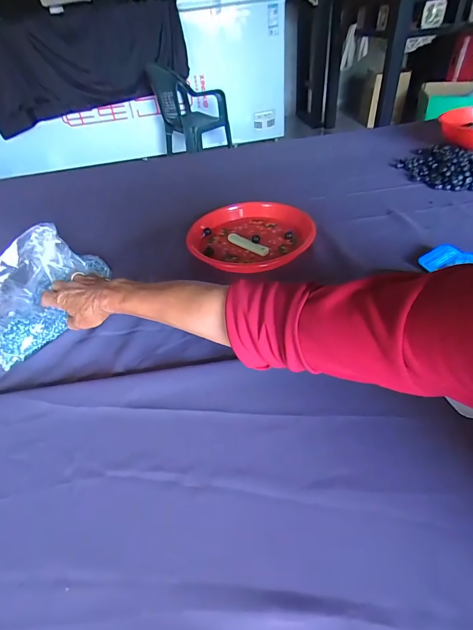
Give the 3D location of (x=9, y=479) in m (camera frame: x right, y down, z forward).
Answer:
(-0.230, 0.167, 0.340)

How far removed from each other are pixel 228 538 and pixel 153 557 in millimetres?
64

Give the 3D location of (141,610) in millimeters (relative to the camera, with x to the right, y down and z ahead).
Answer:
(-73, 226, 256)

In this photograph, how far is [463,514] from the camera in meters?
0.281

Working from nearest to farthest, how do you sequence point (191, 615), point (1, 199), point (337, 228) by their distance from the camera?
point (191, 615) → point (337, 228) → point (1, 199)

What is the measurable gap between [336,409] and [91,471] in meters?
0.265

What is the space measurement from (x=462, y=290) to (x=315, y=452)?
8.06 inches

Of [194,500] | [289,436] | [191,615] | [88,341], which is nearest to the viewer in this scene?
[191,615]

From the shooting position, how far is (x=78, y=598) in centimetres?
26.4

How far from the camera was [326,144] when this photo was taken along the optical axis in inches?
40.06

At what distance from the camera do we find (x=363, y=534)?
27.9 centimetres

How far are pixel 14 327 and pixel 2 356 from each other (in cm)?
4.3

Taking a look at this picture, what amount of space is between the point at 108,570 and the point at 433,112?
9.631 ft

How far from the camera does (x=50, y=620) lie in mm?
256

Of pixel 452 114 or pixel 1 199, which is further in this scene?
pixel 1 199

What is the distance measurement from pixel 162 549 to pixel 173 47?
7.322 ft

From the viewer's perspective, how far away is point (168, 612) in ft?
0.833

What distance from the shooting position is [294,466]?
32.6cm

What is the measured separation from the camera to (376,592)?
0.253m

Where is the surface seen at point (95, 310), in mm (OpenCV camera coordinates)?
(-180, -5, 427)

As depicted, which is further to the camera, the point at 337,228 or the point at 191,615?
the point at 337,228

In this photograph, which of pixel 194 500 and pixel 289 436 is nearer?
pixel 194 500

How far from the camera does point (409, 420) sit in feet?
1.133
